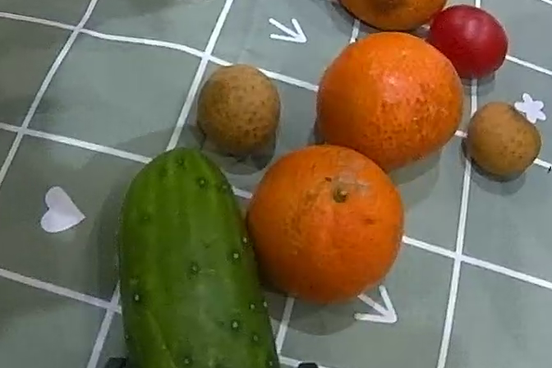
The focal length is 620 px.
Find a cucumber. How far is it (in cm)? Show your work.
Position in the image: (203, 358)
Edges: (129, 360), (270, 329)
Apparent span = sqrt((270 - 129)^2 + (360 - 329)^2) = 144 px
True span: about 3.2 cm
Distance = focal length * true span / apparent span = 620 * 3.2 / 144 = 13.8 cm
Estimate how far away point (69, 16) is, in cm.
21.8
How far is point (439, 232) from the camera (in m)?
0.191
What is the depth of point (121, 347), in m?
0.170
